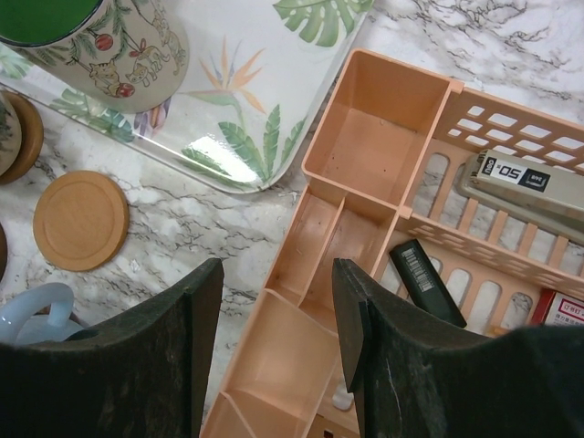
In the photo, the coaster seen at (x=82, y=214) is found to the left of the gripper.
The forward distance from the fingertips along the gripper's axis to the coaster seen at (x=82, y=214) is 13 centimetres.
